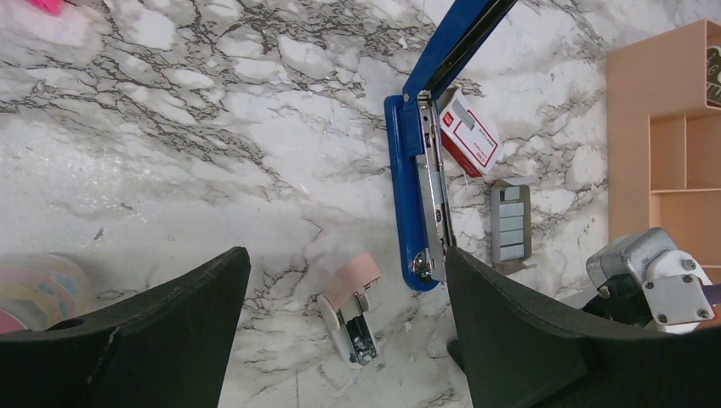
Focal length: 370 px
distance camera point (74, 248)
Maybe 19.0 centimeters.
Check whether point (331, 104) lies at a greater depth than point (98, 172). (Y/N)
Y.
Is point (88, 52) less than 40 centimeters away from where the picture was taken? (Y/N)
Y.
Which is at a greater distance from the camera, point (489, 227) or point (660, 217)?
Point (660, 217) is farther.
Please estimate how far point (88, 52) lies from point (74, 248).
They're about 10.3 centimeters apart.
From where this photo was taken, how far away is point (258, 302)?
The camera is 23.6 centimeters from point (258, 302).
Could you work out the distance between point (331, 104) and point (489, 227)?
Best guess: 18.1 centimeters.
